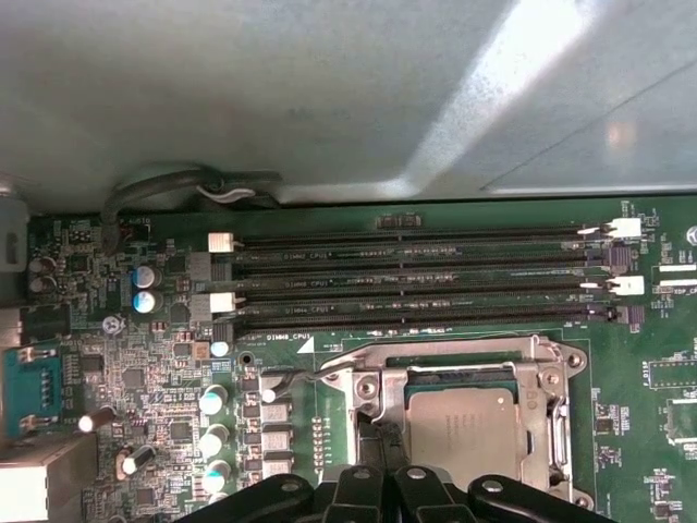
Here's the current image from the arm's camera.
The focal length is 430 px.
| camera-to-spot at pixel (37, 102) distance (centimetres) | 7.6 |
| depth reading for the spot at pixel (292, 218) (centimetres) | 16.4 |
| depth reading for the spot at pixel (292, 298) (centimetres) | 16.1 |
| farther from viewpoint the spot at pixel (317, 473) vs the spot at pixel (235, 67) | spot at pixel (317, 473) |
